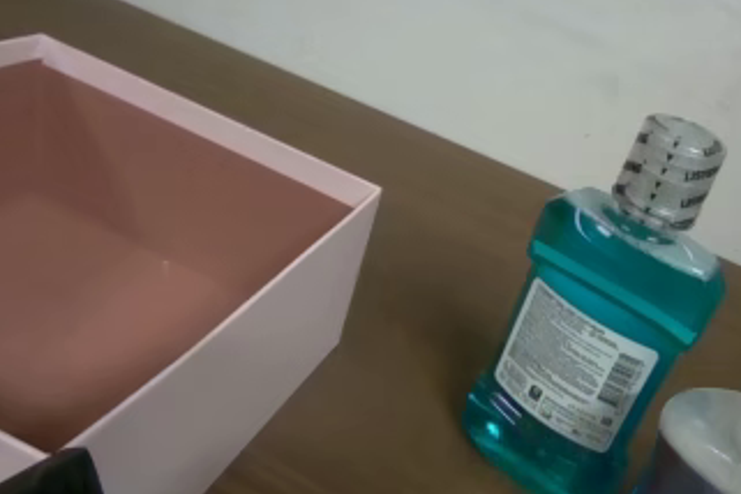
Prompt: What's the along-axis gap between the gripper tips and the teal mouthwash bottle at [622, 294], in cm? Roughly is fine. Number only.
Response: 17

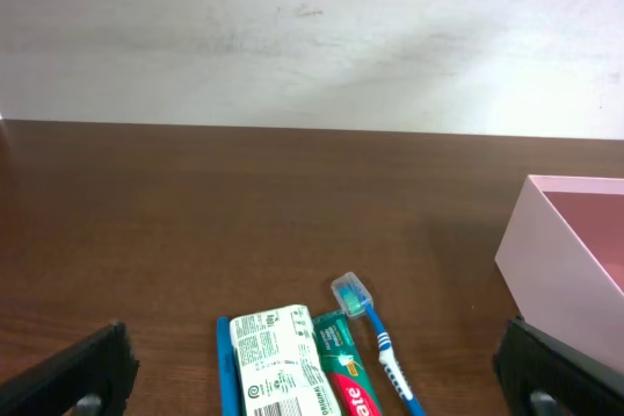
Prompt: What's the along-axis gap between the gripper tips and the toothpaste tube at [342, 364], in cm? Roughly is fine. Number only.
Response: 11

